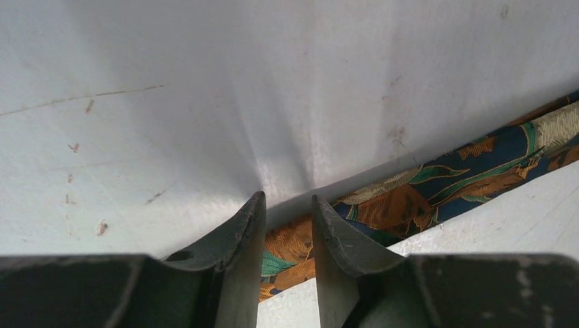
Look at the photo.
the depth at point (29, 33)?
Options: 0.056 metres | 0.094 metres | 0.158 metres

0.094 metres

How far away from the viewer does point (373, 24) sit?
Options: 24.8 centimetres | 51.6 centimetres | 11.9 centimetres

11.9 centimetres

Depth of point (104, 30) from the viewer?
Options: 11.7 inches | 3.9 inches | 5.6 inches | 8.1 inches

3.9 inches

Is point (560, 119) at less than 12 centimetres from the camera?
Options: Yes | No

No

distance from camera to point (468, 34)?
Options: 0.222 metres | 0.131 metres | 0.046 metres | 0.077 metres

0.131 metres

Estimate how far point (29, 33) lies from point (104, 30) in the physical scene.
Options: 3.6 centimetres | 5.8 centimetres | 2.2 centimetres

2.2 centimetres

